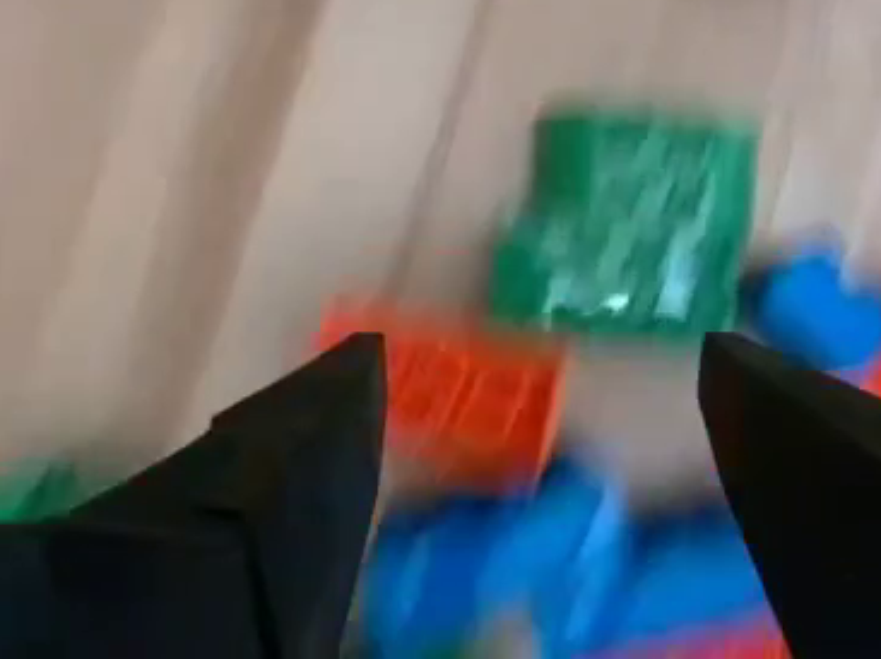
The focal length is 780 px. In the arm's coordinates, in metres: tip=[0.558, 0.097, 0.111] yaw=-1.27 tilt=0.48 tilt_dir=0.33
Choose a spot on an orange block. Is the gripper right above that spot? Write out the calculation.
Orange block: pixel (436, 395)
Going straight down, the gripper lands at: (528, 343)
Gap right in the image ≈ -0.023 m
Gap up in the image ≈ -0.013 m
Image right, in the arm's axes = (cos(yaw), sin(yaw)) = (cos(-1.27), sin(-1.27)) = (0.296, -0.955)
Image up, in the arm's axes = (-sin(yaw), cos(yaw)) = (0.955, 0.296)
Move = gap right × image right + gap up × image up = -0.023 × (0.296, -0.955) + (-0.013) × (0.955, 0.296) = (-0.019, 0.018) m
Target = tip + move = (0.558, 0.097) + (-0.019, 0.018) = (0.539, 0.115) m
Distance to move = √((-0.019)² + 0.018²) = 0.026 m
Lined up (within 0.02 m)? 0.026 ≥ 0.02, so no
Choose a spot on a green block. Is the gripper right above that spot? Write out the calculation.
Green block: pixel (629, 227)
Going straight down, the gripper lands at: (528, 343)
Gap right in the image ≈ 0.026 m
Gap up in the image ≈ 0.029 m
Image right, in the arm's axes = (cos(yaw), sin(yaw)) = (cos(-1.27), sin(-1.27)) = (0.296, -0.955)
Image up, in the arm's axes = (-sin(yaw), cos(yaw)) = (0.955, 0.296)
Move = gap right × image right + gap up × image up = 0.026 × (0.296, -0.955) + 0.029 × (0.955, 0.296) = (0.035, -0.016) m
Target = tip + move = (0.558, 0.097) + (0.035, -0.016) = (0.593, 0.081) m
Distance to move = √(0.035² + (-0.016)²) = 0.038 m
Lined up (within 0.02 m)? 0.038 ≥ 0.02, so no
